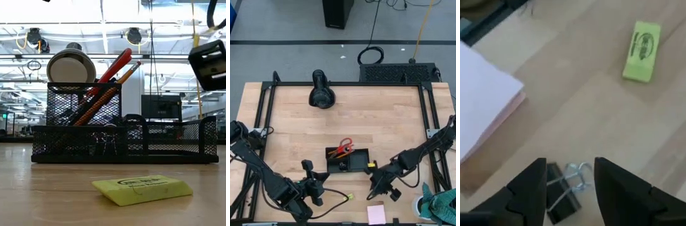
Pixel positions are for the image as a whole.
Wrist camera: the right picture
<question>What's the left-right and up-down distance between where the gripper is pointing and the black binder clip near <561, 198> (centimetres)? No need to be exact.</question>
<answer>0 cm to the left, 4 cm down.</answer>
